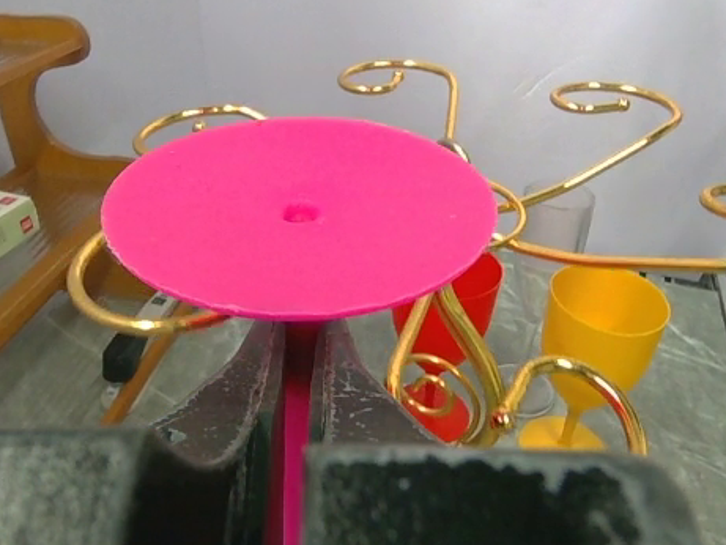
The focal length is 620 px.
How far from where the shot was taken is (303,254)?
0.106m

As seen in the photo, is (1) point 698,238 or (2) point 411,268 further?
(1) point 698,238

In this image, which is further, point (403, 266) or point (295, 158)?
point (295, 158)

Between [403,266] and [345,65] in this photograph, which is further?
[345,65]

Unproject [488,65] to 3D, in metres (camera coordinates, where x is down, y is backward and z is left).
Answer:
(-0.250, -0.745, -0.152)

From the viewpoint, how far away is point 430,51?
2.485 ft

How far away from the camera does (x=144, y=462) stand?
0.105 ft

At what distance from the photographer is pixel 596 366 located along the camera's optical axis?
0.436 metres

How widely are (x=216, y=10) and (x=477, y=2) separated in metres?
0.352

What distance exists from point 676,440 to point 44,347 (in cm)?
61.0

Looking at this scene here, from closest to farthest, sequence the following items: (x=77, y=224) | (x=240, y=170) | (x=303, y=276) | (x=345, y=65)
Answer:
(x=303, y=276), (x=240, y=170), (x=77, y=224), (x=345, y=65)

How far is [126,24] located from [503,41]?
0.449 m

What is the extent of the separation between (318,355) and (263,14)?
0.790m

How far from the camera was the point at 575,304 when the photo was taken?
49.1cm

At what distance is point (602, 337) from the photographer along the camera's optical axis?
41.8 centimetres

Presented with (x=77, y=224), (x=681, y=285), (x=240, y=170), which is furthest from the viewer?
(x=681, y=285)

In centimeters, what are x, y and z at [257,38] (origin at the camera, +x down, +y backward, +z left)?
(-31.7, -82.1, 14.3)

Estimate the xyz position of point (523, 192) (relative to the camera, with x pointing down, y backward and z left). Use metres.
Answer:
(-0.104, -0.815, -0.210)

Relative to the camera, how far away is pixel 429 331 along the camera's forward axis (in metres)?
0.466

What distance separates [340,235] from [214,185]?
0.094ft

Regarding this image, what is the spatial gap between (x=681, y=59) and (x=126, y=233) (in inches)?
28.60

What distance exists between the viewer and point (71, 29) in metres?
0.523

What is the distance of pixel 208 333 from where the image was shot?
65.0 centimetres
